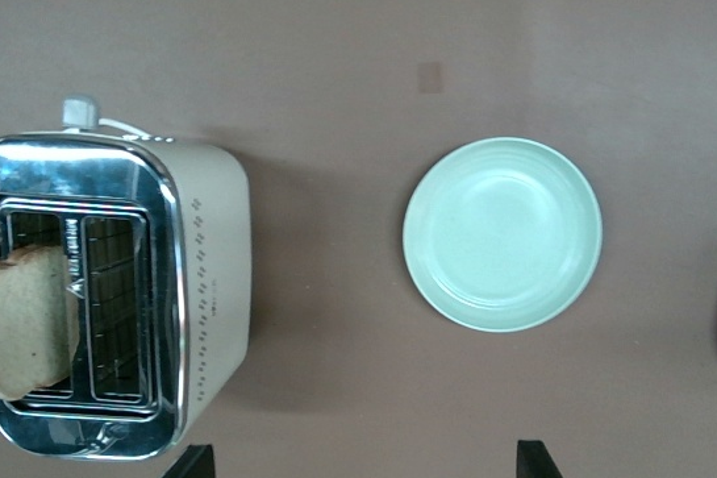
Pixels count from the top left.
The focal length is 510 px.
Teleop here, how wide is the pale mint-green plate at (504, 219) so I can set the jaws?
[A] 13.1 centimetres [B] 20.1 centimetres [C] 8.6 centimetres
B
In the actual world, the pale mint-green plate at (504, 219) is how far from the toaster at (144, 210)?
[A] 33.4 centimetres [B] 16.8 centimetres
A
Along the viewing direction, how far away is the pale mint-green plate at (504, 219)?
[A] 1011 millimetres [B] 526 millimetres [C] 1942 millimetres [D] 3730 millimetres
B
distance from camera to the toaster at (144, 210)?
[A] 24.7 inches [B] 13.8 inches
B
